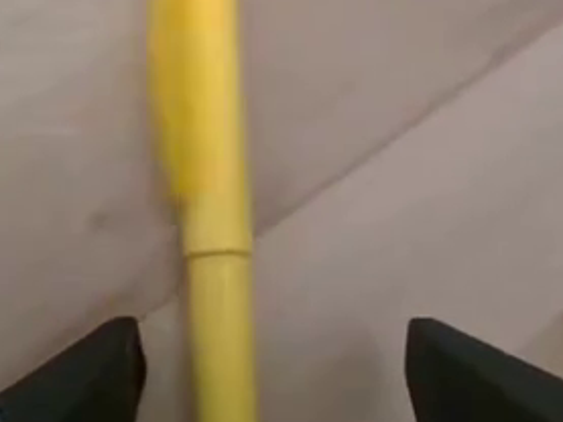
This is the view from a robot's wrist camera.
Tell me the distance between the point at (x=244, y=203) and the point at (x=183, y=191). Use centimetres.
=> 1 centimetre
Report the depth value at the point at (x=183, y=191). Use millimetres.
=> 106 millimetres
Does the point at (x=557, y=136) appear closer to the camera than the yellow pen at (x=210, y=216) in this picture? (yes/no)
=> no
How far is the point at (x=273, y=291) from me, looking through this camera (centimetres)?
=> 11 centimetres
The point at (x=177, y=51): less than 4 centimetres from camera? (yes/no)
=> no
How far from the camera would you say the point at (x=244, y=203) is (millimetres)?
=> 107 millimetres
